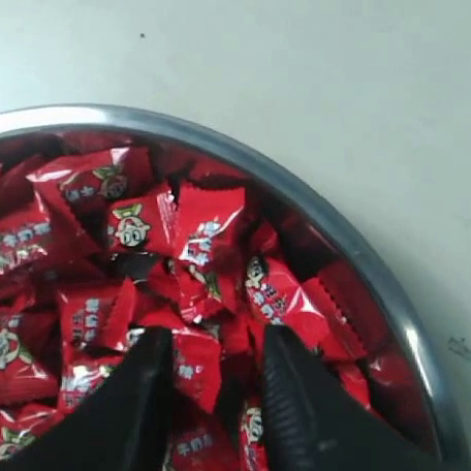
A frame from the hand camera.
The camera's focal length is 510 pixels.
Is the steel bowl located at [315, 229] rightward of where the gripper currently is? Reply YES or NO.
YES
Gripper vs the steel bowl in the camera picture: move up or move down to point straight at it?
Shift up.
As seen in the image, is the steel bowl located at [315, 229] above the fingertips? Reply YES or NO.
YES.
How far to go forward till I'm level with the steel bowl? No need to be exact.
It's 38mm.
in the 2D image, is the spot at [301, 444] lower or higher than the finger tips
The spot at [301, 444] is lower in the 2D image.
